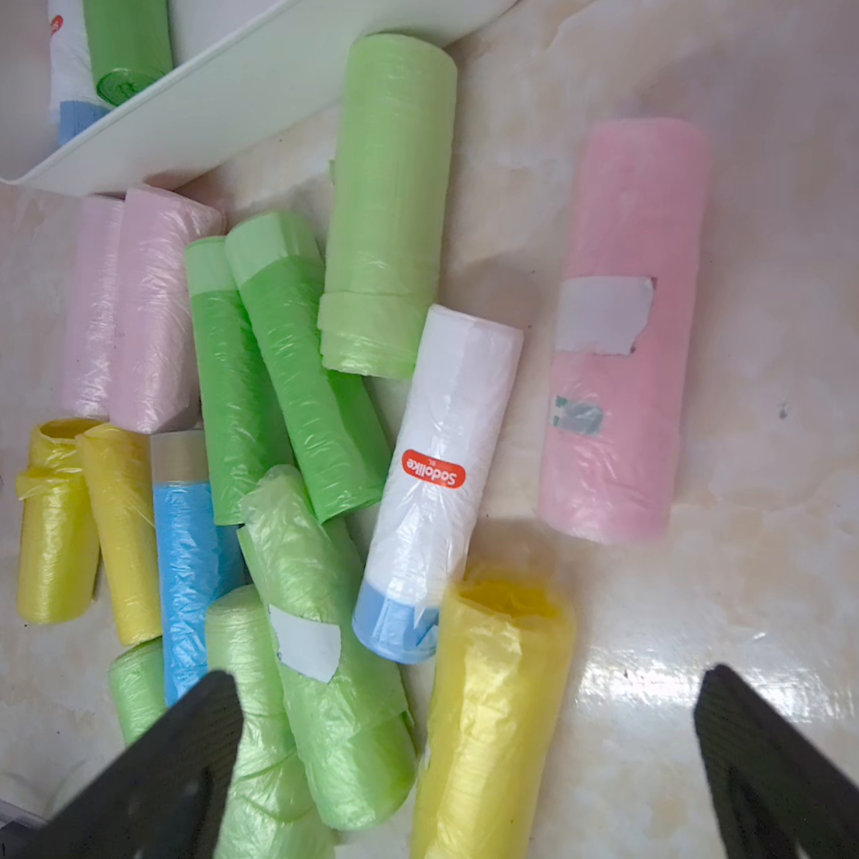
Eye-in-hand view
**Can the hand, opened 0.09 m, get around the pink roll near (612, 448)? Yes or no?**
Yes.

